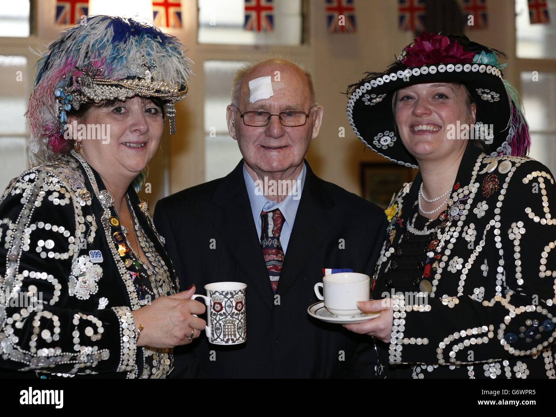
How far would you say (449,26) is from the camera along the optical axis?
566cm

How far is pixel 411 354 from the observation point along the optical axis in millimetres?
1909

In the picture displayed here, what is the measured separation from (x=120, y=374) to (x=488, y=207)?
137 cm

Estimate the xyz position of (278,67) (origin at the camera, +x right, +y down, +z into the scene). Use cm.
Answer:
(0, -62, 254)

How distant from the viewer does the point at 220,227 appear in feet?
8.01

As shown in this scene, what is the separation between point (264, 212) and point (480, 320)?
3.36 feet

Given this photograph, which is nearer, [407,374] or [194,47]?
[407,374]

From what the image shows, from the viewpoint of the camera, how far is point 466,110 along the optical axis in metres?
2.35

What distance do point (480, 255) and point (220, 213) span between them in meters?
1.08

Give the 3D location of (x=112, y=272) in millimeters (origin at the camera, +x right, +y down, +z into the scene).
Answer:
(-555, 215, 1928)

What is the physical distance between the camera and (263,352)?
2.29 meters

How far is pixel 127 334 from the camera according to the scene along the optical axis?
177cm

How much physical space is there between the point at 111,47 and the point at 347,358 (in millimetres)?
1523

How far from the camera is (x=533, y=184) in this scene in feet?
6.26

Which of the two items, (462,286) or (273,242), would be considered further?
(273,242)

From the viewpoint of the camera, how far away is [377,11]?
5700mm

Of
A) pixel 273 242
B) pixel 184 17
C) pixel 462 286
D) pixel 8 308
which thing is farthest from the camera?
pixel 184 17

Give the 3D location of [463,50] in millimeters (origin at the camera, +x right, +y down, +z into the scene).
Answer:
(718, -611, 2235)

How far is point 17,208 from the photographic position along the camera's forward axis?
5.58 ft

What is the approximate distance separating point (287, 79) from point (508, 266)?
1.22 metres

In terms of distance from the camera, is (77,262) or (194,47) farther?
(194,47)

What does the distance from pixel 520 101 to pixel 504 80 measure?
0.51 feet

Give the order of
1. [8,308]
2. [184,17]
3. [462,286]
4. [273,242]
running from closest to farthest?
[8,308] < [462,286] < [273,242] < [184,17]
